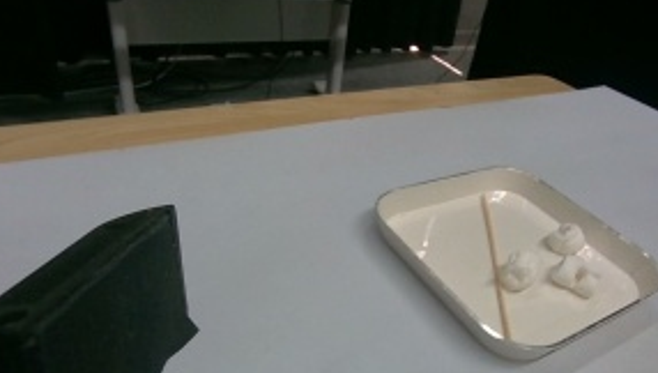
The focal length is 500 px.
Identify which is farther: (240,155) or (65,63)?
(65,63)

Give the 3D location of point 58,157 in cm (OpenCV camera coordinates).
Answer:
(-19.1, -2.0, 37.5)

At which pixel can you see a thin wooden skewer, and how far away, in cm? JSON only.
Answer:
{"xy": [493, 263], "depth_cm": 31.6}

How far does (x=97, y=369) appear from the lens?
0.217 feet

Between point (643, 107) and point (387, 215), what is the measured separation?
454mm

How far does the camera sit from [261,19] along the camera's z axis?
1.819 m

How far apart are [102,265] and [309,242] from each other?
10.04 inches

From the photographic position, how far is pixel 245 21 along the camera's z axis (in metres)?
1.799

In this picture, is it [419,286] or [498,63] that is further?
[498,63]

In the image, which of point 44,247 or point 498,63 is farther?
point 498,63

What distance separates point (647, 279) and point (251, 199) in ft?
0.884

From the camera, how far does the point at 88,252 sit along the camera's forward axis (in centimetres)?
7.2

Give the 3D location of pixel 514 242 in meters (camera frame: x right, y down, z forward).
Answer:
(0.129, 0.039, 0.337)

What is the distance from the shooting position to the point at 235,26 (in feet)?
5.882

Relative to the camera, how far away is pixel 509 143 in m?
0.471

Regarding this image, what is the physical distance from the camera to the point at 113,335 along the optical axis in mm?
69

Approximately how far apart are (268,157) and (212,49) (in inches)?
72.18

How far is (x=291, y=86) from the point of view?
6.801ft
